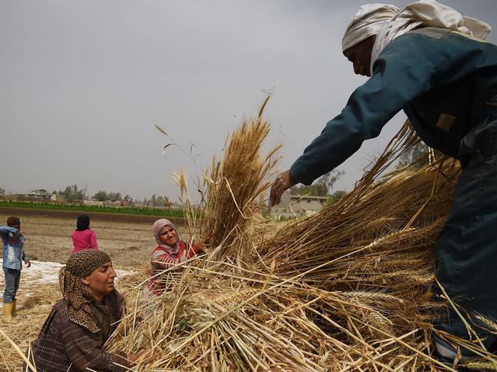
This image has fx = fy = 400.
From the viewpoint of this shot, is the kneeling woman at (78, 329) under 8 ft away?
yes
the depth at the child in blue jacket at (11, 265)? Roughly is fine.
15 ft
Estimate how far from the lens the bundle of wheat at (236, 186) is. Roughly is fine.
7 ft
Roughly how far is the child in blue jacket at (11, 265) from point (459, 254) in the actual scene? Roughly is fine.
14 ft
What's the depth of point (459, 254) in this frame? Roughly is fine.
5 ft
